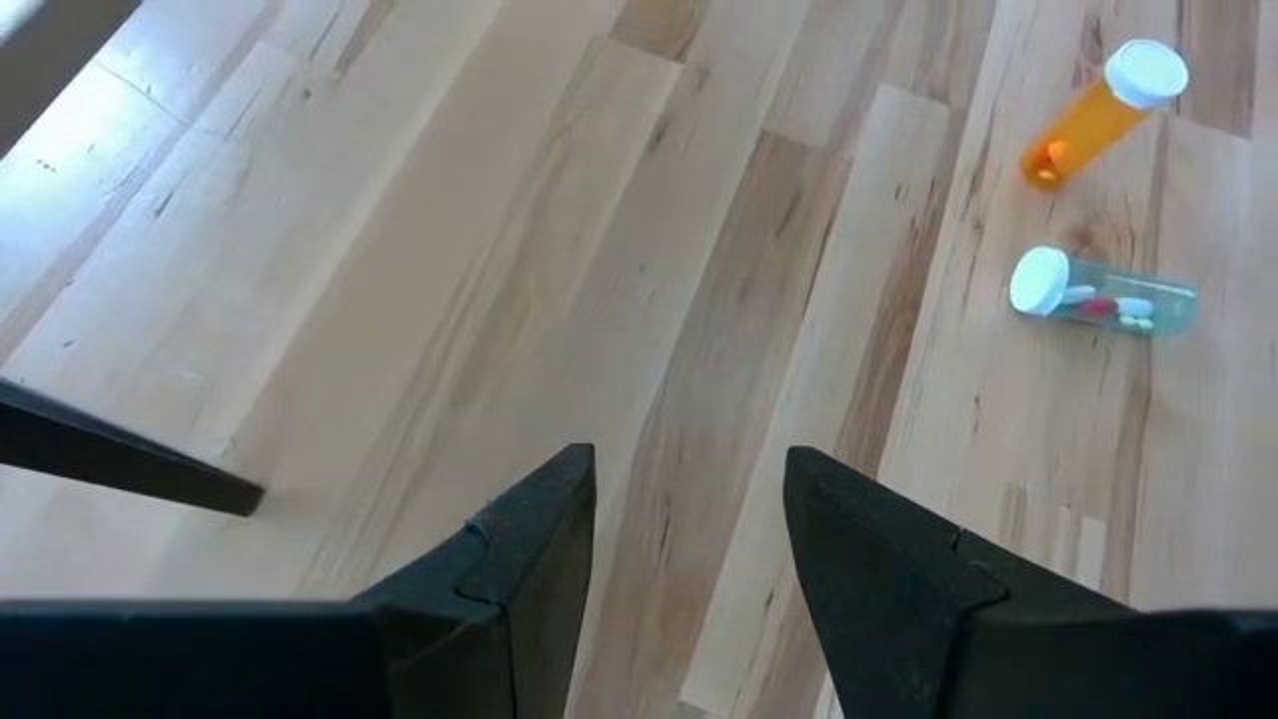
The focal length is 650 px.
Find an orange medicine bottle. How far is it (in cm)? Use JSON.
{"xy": [1143, 82], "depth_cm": 23.2}
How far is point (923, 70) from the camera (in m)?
0.30
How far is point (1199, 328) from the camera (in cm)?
27.0
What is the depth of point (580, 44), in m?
0.29
